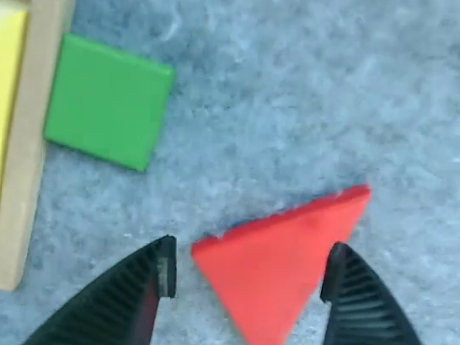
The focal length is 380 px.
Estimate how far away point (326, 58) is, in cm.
12.1
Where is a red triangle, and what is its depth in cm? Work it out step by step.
Position in the image: (264, 268)
Edges: (225, 308), (355, 224)
Apparent size = sqrt((355 - 225)^2 + (308 - 224)^2) = 155 px
Real size ≈ 5.7 cm
Depth = focal length * real size / apparent size = 380 * 5.7 / 155 = 14.0 cm
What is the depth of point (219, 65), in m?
0.122
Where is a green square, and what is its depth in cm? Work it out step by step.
Position in the image: (110, 93)
Edges: (53, 85), (162, 121)
Apparent size = sqrt((162 - 53)^2 + (121 - 85)^2) = 115 px
Real size ≈ 3.5 cm
Depth = focal length * real size / apparent size = 380 * 3.5 / 115 = 11.6 cm
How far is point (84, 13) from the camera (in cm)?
11.8
